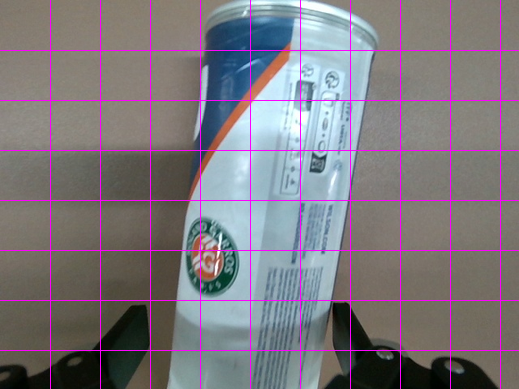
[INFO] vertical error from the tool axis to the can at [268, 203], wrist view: 6.3 centimetres up
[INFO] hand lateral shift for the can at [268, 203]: 1.3 centimetres to the right
